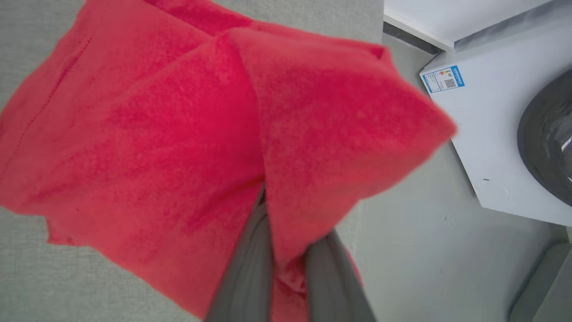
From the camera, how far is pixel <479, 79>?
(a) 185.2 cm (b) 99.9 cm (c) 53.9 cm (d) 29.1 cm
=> c
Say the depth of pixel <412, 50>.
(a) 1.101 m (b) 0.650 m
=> b
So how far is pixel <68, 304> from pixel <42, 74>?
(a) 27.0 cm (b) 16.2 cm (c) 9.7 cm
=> b
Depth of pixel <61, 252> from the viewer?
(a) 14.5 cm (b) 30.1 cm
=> a
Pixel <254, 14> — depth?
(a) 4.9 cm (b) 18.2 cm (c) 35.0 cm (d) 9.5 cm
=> b
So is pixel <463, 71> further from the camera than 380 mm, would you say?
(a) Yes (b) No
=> a
